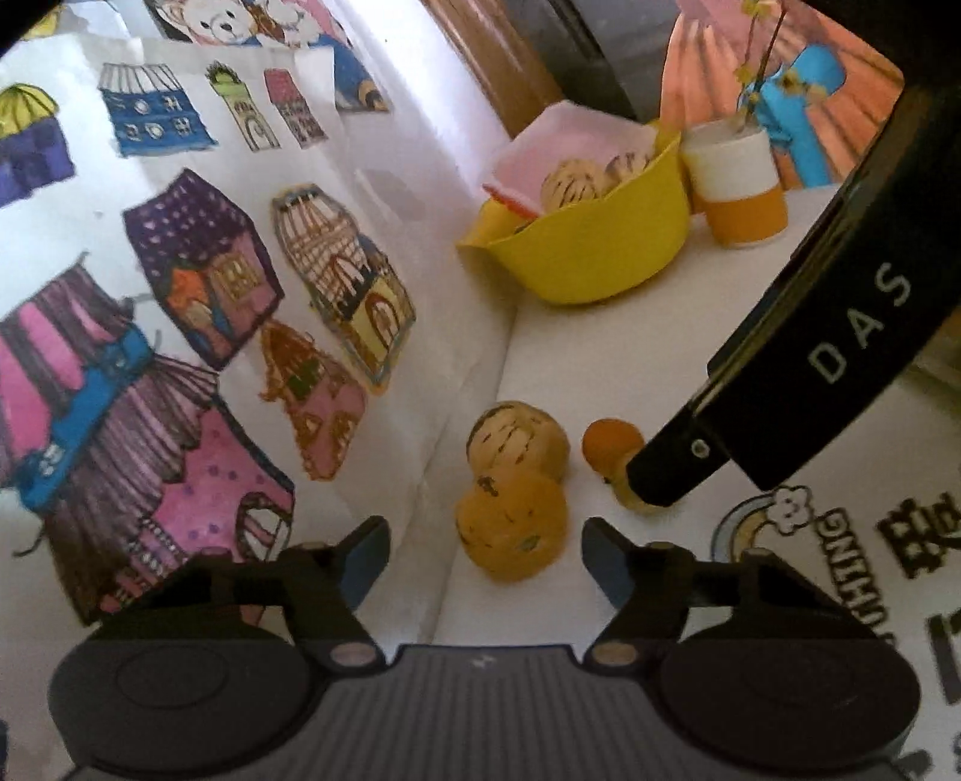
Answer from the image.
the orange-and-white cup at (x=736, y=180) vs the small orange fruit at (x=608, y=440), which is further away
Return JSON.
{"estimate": "orange-and-white cup"}
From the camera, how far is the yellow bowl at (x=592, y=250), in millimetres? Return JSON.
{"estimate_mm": 299}
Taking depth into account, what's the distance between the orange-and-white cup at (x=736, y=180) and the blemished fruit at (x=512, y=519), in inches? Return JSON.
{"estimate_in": 12.4}
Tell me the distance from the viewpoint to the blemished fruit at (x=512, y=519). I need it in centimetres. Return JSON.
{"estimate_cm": 16.2}
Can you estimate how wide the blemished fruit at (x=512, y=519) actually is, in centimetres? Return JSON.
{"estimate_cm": 4.4}
